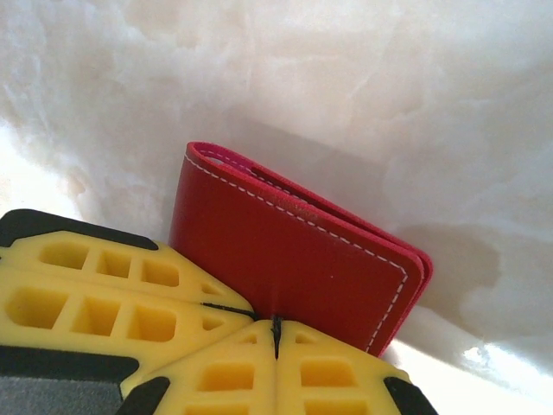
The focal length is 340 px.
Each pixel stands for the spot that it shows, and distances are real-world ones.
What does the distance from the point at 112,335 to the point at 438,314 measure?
0.079 metres

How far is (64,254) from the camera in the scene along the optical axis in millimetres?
87

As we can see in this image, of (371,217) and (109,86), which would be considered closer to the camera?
(371,217)

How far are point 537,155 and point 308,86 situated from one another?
5.6 centimetres

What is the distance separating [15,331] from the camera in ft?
0.205

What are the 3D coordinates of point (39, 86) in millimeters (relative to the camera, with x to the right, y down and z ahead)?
(-109, -57, 155)

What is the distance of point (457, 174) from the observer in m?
0.079

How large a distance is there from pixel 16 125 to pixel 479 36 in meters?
0.204

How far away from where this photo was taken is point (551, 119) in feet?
0.225

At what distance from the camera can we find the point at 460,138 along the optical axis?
0.077 meters

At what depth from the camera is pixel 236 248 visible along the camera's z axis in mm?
95

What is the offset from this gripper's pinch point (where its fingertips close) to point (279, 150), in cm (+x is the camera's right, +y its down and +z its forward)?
(0.0, -5.3, 0.8)

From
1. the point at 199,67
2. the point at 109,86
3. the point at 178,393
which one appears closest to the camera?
the point at 178,393

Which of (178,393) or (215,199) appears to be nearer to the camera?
(178,393)

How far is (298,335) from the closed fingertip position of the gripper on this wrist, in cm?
1.4

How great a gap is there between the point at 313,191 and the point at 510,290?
5.4cm

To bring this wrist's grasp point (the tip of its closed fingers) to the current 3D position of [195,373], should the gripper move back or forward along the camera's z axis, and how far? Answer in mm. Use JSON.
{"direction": "back", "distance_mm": 29}

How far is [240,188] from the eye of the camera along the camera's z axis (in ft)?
0.291

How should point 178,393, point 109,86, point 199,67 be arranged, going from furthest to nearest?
point 109,86
point 199,67
point 178,393

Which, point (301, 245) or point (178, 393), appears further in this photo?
point (301, 245)

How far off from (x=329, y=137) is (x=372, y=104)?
1.4 centimetres

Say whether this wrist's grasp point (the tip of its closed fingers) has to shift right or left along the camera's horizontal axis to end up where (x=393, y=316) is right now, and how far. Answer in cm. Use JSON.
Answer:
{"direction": "right", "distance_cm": 2.7}

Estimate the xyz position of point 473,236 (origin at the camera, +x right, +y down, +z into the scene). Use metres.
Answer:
(0.047, 0.006, 0.081)

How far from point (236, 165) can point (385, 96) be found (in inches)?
1.84

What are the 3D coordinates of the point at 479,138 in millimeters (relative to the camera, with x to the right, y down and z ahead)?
(45, -16, 75)

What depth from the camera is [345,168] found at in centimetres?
9.2

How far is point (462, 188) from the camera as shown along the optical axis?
7.9 centimetres
